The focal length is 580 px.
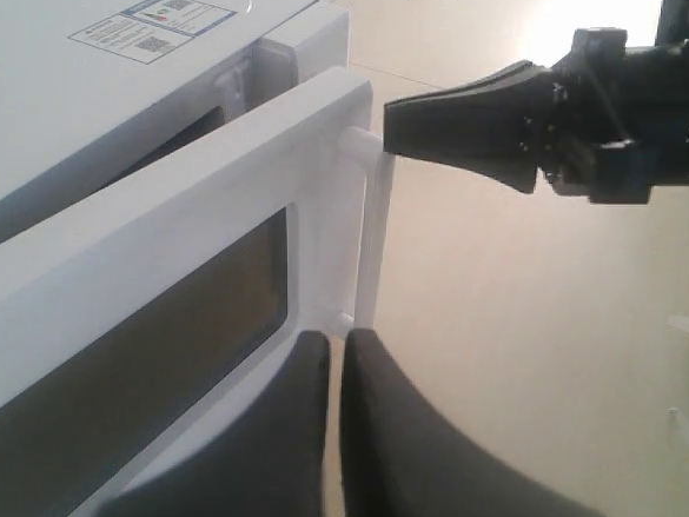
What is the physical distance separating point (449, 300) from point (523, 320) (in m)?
0.069

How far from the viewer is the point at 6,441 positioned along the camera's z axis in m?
0.252

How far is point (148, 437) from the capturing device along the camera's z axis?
1.157ft

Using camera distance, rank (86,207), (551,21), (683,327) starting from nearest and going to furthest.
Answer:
(86,207), (683,327), (551,21)

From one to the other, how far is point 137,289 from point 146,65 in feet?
0.459

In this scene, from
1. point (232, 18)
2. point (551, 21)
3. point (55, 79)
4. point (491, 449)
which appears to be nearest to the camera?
point (55, 79)

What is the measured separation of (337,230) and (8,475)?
232 millimetres

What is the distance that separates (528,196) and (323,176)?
0.388 m

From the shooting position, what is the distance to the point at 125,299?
10.43 inches

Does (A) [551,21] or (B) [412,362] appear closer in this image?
(B) [412,362]

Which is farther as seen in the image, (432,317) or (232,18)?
(432,317)

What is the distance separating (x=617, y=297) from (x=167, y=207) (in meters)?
0.459

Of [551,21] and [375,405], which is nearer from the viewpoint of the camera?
[375,405]

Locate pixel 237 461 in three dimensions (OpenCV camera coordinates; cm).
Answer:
(-1.2, 2.3, 6.8)

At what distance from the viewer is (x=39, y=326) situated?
232 millimetres

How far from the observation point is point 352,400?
109mm

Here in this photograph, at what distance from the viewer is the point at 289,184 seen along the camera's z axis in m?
0.327

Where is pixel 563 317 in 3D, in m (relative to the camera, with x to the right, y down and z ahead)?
(0.203, 0.054, 0.542)

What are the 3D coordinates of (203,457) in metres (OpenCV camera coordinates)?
(-0.016, 0.023, 0.068)

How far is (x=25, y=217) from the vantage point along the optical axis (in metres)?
0.264

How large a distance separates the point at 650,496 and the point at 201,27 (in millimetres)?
448

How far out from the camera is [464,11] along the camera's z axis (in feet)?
3.396

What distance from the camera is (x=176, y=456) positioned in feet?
1.260
